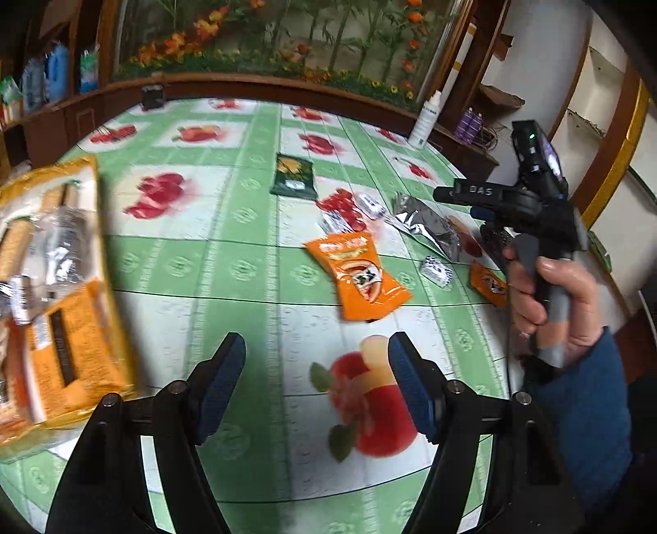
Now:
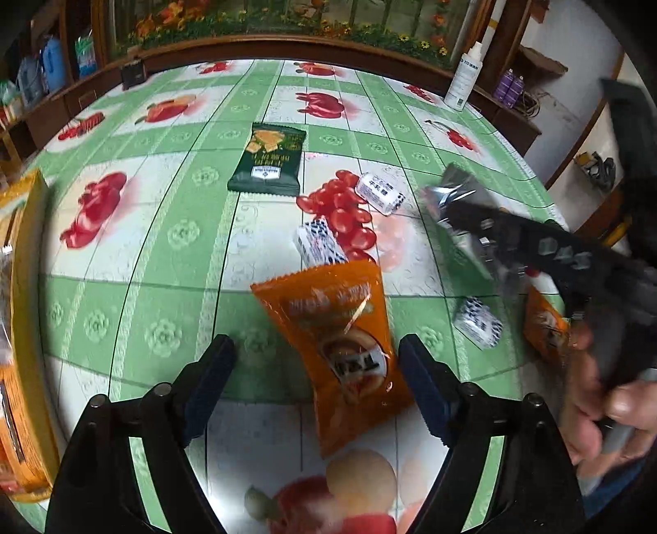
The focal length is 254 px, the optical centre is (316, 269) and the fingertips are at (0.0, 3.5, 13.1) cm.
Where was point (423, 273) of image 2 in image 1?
[397, 246]
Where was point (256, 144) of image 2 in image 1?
[283, 167]
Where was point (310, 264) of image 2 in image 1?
[332, 232]
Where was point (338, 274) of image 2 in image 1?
[350, 236]
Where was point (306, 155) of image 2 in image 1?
[315, 177]
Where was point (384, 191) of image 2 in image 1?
[373, 204]
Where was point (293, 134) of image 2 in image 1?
[305, 163]
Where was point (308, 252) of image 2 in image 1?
[331, 226]
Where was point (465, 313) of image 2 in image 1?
[426, 263]
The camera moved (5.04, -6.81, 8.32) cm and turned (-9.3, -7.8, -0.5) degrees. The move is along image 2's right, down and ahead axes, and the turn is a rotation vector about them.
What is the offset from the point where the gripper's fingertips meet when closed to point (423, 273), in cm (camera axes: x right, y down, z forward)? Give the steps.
Match in image 1: (397, 246)
Lens distortion: small
Corrected for the turn = (397, 246) rotated by (9.3, 7.8, 0.5) degrees = (441, 202)
Disparity in y = 202 − 273 = -71 px
Pixels from centre = 202 − 269 = -67 px
Depth = (focal length × move down − pixels from centre × move ahead) / disparity = (254 × (-6.81) − (-67) × 8.32) / (-71) = (-1729.74 − (-557.44)) / (-71) = -1172.3 / (-71) = 16.5 cm
Right of the camera ≈ 7.4 cm
Down from the camera ≈ 0.3 cm
Offset = (right, down, depth) − fingertips = (7.4, 0.3, 16.5) − (0.0, 3.5, 13.1) = (7.4, -3.2, 3.4) cm
Would closing now pinch that exact spot? no
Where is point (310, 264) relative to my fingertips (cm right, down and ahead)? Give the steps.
Match in image 1: (332, 232)
Lens distortion: small
Corrected for the turn = (332, 232) rotated by (9.3, 7.8, 0.5) degrees = (369, 188)
Disparity in y = 188 − 264 = -76 px
Pixels from centre = 188 − 269 = -81 px
Depth = (focal length × move down − pixels from centre × move ahead) / disparity = (254 × (-6.81) − (-81) × 8.32) / (-76) = (-1729.74 − (-673.92)) / (-76) = -1055.82 / (-76) = 13.9 cm
Right of the camera = (x − centre x) × depth / focal length = (310 − 316) × 13.9 / 254 = -0.3 cm
Down from the camera = (y − centre y) × depth / focal length = (264 − 269) × 13.9 / 254 = -0.3 cm
Offset = (right, down, depth) − fingertips = (-0.3, -0.3, 13.9) − (0.0, 3.5, 13.1) = (-0.3, -3.8, 0.8) cm
Would closing now pinch that exact spot? no
